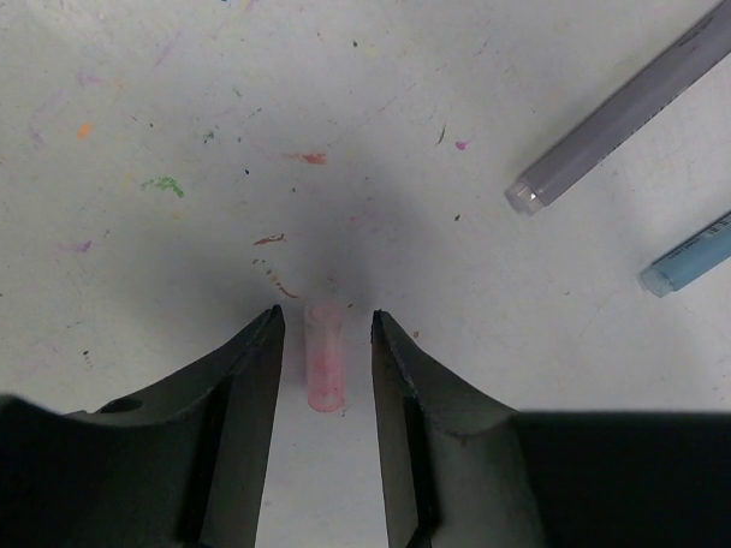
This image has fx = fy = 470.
Prompt: On which side of the slim grey pen at (697, 52) does the gripper appear in the picture, right or left?
Response: left

Prompt: To back the gripper away from the blue pen at (708, 248) along the image's horizontal axis, should it move left or right?
Response: left

Prompt: On screen, must the slim grey pen at (697, 52) move down or up to reach the blue pen at (708, 248)?
Response: down

